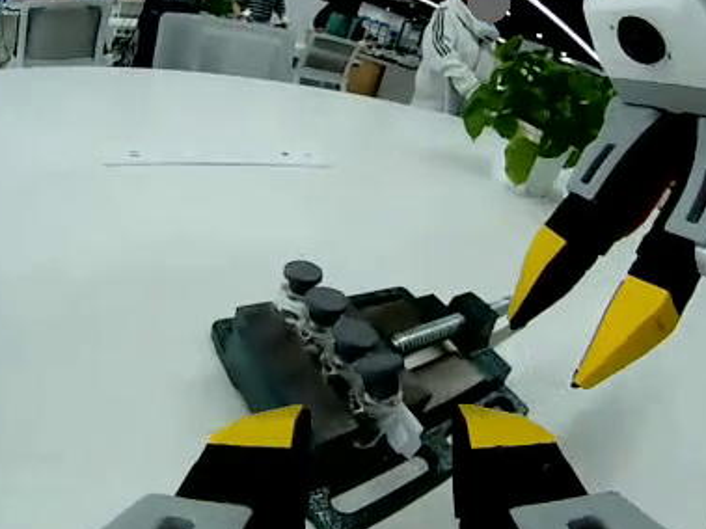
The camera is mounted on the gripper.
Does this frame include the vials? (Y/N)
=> Y
